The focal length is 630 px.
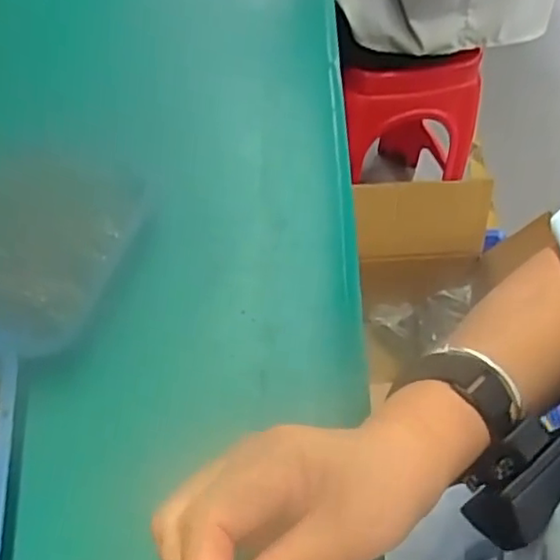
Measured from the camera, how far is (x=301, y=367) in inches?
14.11

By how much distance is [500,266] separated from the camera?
120.4 cm

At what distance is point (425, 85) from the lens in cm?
115.1

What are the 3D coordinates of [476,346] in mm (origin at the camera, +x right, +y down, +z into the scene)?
(100, 36, 324)

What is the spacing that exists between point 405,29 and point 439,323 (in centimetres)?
49.8

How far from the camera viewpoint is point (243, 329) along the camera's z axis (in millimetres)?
381

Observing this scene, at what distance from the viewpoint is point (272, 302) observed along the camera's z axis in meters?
0.389

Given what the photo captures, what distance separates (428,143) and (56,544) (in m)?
1.382

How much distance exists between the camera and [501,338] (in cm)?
32.4

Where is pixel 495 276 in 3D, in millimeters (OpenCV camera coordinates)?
(400, 4, 1210)

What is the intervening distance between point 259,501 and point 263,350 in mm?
169

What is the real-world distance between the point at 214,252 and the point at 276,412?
0.128 m

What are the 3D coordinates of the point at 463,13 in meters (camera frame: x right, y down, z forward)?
(0.266, -0.372, 1.031)

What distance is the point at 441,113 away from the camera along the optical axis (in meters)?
1.191

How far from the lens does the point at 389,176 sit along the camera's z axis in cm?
166.4

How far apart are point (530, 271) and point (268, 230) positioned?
0.528 ft

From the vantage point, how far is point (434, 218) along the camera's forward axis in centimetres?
113.8
